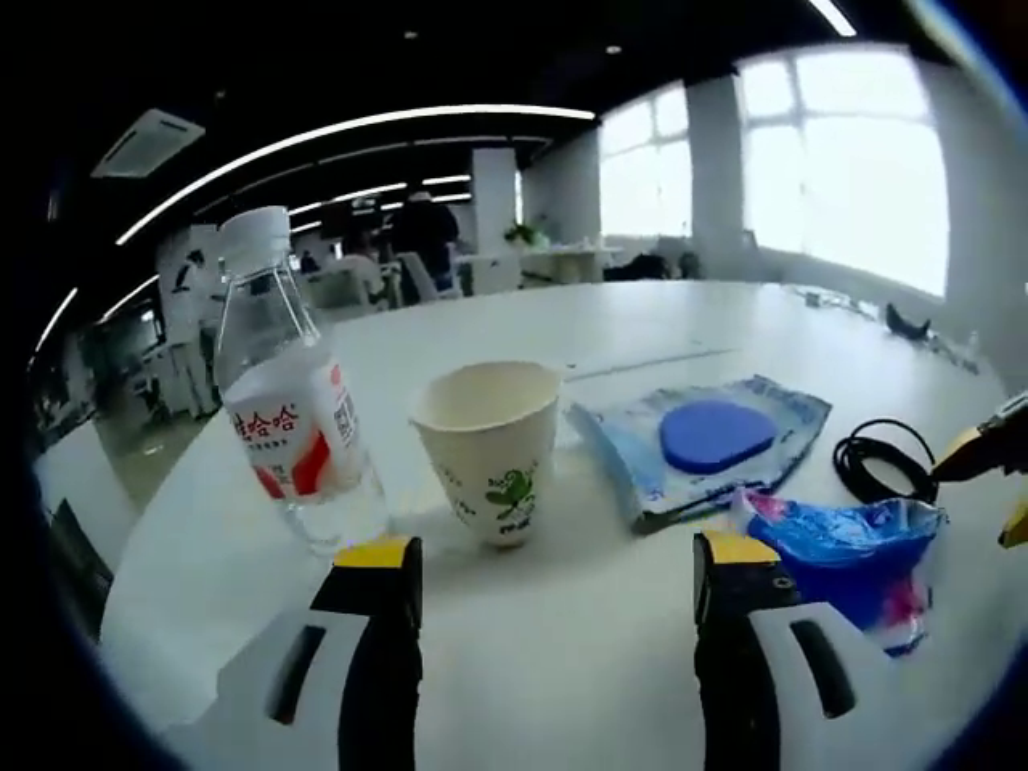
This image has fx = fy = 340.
- the paper cup @ 461,405 len: 8.6cm
- distance from camera to the blue tissue pack @ 659,497: 18.1cm
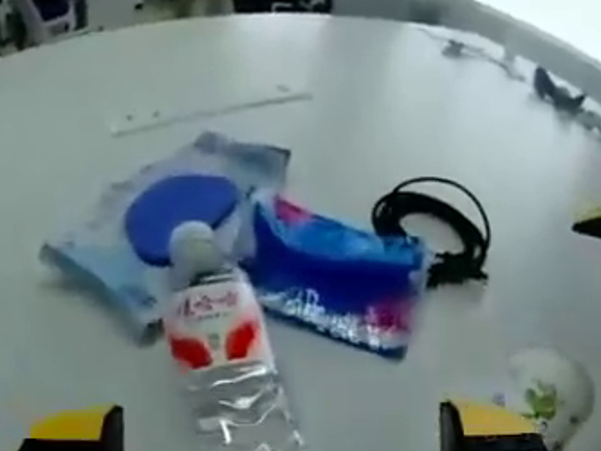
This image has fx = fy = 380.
- distance from camera to the bright blue pouch @ 323,273: 26.1cm
